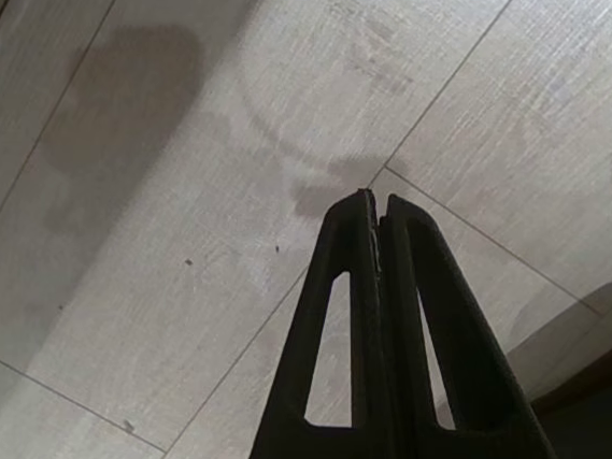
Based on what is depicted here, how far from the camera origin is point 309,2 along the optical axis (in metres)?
0.425

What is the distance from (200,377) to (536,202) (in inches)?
10.81

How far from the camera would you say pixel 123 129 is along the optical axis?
18.02 inches

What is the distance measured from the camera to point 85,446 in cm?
55.5

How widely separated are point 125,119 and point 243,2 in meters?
0.107

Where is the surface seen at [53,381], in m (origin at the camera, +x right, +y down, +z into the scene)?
(-0.193, 0.116, 0.532)

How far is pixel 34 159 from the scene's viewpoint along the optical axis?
467 mm

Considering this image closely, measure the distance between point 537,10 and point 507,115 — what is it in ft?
0.216

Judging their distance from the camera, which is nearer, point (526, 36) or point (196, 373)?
point (526, 36)

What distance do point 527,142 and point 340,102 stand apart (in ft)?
0.409

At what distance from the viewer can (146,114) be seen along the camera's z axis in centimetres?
45.3

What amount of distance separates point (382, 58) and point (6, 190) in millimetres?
266

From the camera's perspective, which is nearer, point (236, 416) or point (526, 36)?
point (526, 36)

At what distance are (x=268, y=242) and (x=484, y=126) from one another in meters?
0.164

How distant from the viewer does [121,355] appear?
0.521m

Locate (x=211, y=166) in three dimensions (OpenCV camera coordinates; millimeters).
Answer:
(-62, -42, 465)

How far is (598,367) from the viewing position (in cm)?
51.4

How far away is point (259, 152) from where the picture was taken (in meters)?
0.461

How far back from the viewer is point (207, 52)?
1.437 feet

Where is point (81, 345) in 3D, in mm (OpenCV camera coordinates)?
(-167, 86, 519)
